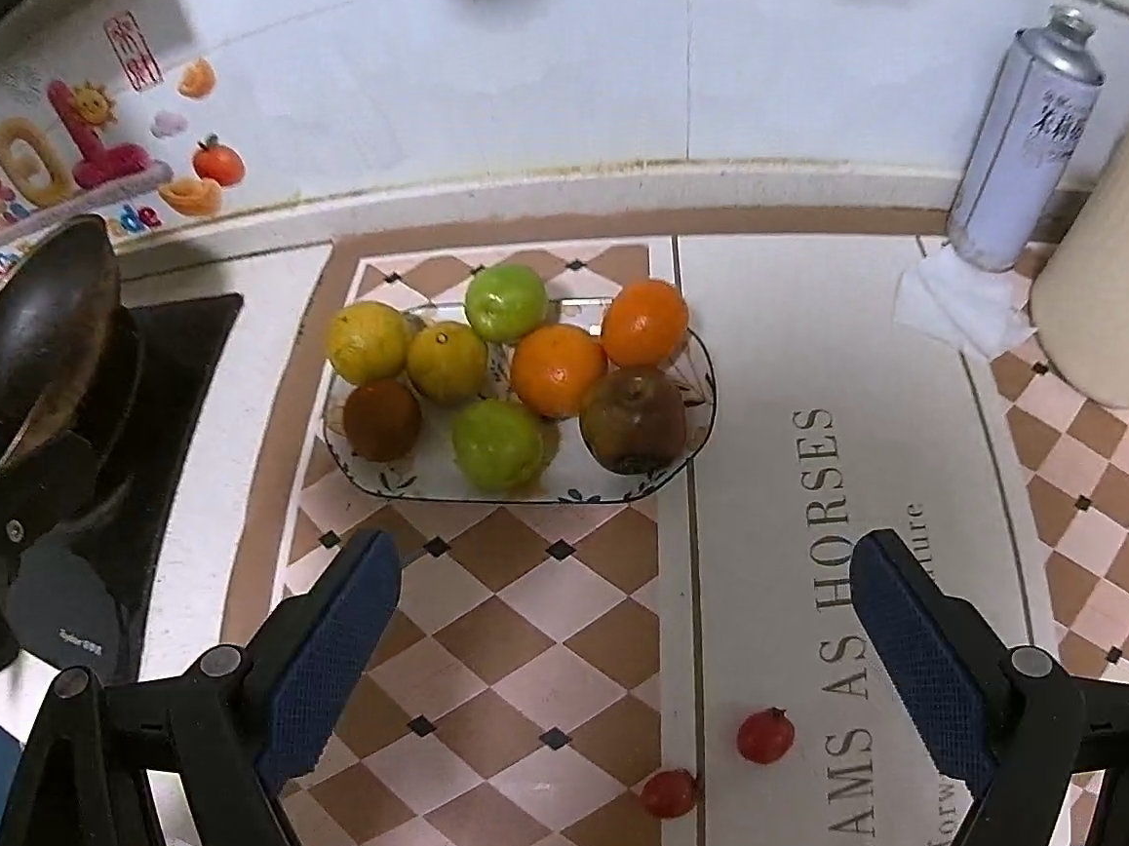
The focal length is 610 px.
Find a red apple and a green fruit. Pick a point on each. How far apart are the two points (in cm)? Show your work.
Red apple: pixel (764, 738), depth ≈ 27.7 cm
Green fruit: pixel (505, 302), depth ≈ 39.2 cm
Difference across the image ≈ 28.9 cm
Depth difference = 39.2 − 27.7 = 11.5 cm
Distance = √(difference across the image² + depth difference²) = √(28.9² + 11.5²) = 31.1 cm
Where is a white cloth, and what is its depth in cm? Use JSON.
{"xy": [954, 302], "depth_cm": 44.1}
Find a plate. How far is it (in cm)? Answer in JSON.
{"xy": [429, 474], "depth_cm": 39.3}
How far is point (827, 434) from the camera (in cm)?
40.4
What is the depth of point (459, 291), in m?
0.496
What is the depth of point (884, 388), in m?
0.420
